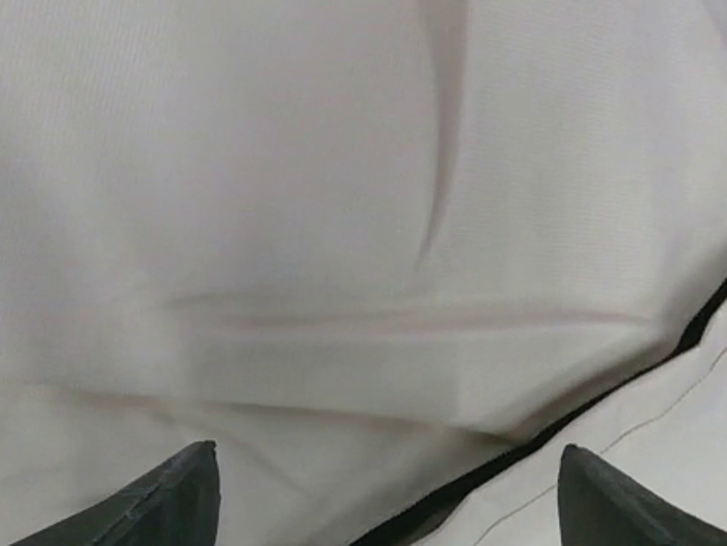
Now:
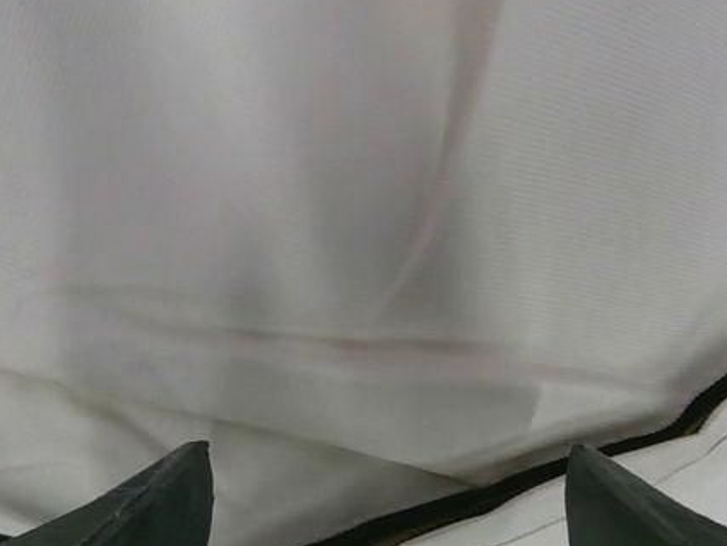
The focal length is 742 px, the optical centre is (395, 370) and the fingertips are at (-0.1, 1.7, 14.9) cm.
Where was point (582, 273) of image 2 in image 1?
[572, 225]
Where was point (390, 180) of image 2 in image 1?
[402, 165]
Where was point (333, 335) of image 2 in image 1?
[377, 309]
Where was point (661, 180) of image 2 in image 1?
[617, 139]
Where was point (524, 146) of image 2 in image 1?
[504, 122]
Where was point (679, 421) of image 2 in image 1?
[679, 347]
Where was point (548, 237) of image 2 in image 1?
[538, 197]
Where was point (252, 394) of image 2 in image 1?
[312, 379]
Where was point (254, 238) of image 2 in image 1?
[294, 226]
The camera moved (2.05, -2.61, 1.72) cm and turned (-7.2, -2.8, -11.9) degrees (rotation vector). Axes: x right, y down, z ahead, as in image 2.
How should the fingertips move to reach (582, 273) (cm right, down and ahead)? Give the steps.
Match in image 1: (572, 225)
Lens distortion: small
With the camera's turn undone = (572, 225) rotated by (7.2, 2.8, 11.9) degrees = (654, 169)
Disparity in y = 169 - 273 = -104 px
Pixels from centre = 169 - 370 = -201 px
Depth = (focal length * move down - pixels from centre * move ahead) / disparity = (742 * (-2.61) - (-201) * 1.72) / (-104) = (-1936.62 - (-345.72)) / (-104) = -1590.9 / (-104) = 15.3 cm
Right of the camera = (x - centre x) * depth / focal length = (582 - 395) * 15.3 / 742 = 3.9 cm
Down from the camera = (y - centre y) * depth / focal length = (273 - 370) * 15.3 / 742 = -2.0 cm
Offset = (right, down, depth) - fingertips = (3.9, -2.0, 15.3) - (-0.1, 1.7, 14.9) = (4.0, -3.7, 0.4) cm
Between the fingers? no
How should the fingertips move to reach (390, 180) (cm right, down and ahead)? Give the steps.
Match in image 1: (402, 165)
Lens distortion: small
With the camera's turn undone = (402, 165) rotated by (7.2, 2.8, 11.9) degrees = (493, 70)
Disparity in y = 70 - 180 = -110 px
Pixels from centre = 70 - 370 = -300 px
Depth = (focal length * move down - pixels from centre * move ahead) / disparity = (742 * (-2.61) - (-300) * 1.72) / (-110) = (-1936.62 - (-516)) / (-110) = -1420.62 / (-110) = 12.9 cm
Right of the camera = (x - centre x) * depth / focal length = (390 - 395) * 12.9 / 742 = -0.1 cm
Down from the camera = (y - centre y) * depth / focal length = (180 - 370) * 12.9 / 742 = -3.3 cm
Offset = (right, down, depth) - fingertips = (-0.1, -3.3, 12.9) - (-0.1, 1.7, 14.9) = (0.0, -5.0, -2.0) cm
Between the fingers? no
